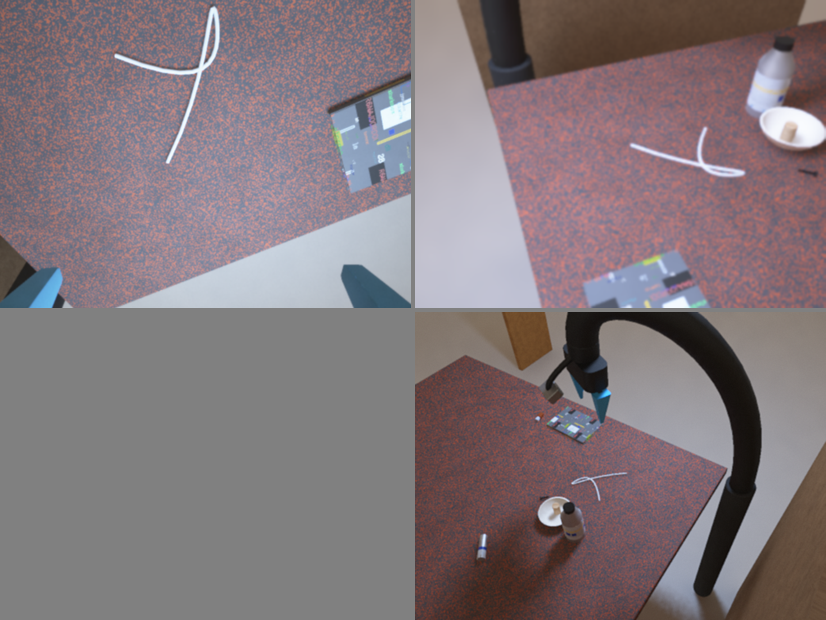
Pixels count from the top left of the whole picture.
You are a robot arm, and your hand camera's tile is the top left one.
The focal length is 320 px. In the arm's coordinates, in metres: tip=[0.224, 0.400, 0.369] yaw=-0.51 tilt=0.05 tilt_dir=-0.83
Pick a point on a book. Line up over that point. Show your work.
Book: at (395, 127)
Spot straight below the gripper: (188, 94)
Gap right in the picture ≈ 0.246 m
Gap up in the picture ≈ -0.043 m
Picture right, in the arm's axes = (cos(yaw), sin(yaw)) = (cos(-0.51), sin(-0.51)) = (0.873, -0.488)
Picture up, in the arm's axes = (-sin(yaw), cos(yaw)) = (0.488, 0.873)
Move = gap right · picture right + gap up · picture up = 0.246 · (0.873, -0.488) + (-0.043) · (0.488, 0.873) = (0.194, -0.158) m
Goal = tip + move = (0.224, 0.400) + (0.194, -0.158) = (0.418, 0.242) m
Length of the move = √(0.194² + (-0.158)²) = 0.250 m
Lined up to begin with (within 0.02 m)? 0.250 ≥ 0.02, so no
